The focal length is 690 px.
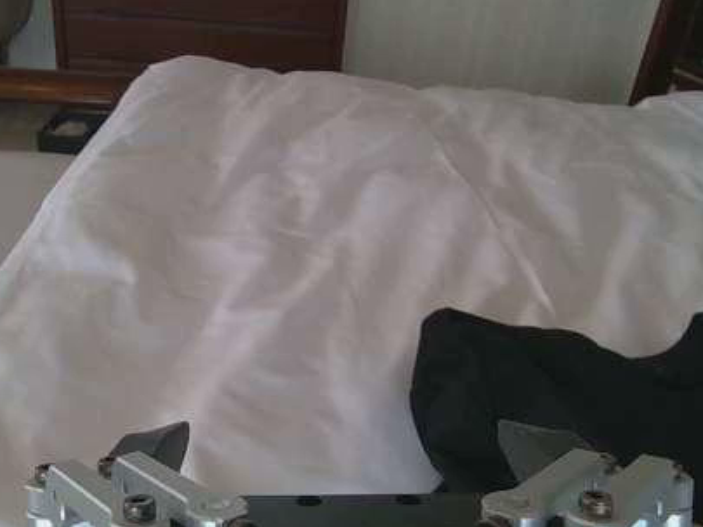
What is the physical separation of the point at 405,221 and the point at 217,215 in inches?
8.05

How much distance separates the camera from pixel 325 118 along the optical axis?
1.07 meters

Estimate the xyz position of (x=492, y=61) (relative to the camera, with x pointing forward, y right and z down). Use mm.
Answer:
(3406, 681, -985)

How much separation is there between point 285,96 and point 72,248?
0.64 metres

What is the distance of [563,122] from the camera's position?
48.36 inches

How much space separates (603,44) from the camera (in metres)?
3.44

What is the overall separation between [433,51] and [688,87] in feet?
4.48

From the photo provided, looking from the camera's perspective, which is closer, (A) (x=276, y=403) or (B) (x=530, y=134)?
(A) (x=276, y=403)

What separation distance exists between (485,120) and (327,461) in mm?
903

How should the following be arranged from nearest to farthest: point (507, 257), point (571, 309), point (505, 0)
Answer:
1. point (571, 309)
2. point (507, 257)
3. point (505, 0)

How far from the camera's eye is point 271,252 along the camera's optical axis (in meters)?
0.66

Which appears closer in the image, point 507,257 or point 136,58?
point 507,257

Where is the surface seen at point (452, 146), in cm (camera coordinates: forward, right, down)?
(102.2, 14.7, -17.2)

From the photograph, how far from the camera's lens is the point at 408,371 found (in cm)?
50.9

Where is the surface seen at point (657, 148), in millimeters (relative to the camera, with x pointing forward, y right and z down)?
(1167, 504, -191)

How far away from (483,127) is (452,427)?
0.81m

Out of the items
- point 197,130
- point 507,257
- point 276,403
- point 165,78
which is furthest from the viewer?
point 165,78

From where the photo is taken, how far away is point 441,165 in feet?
3.06

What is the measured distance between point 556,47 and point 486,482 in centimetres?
336.9

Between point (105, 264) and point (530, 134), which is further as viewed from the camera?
point (530, 134)

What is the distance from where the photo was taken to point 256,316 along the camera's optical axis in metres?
0.54

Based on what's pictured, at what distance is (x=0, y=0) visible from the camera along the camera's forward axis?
98.37 inches

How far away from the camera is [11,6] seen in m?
2.62
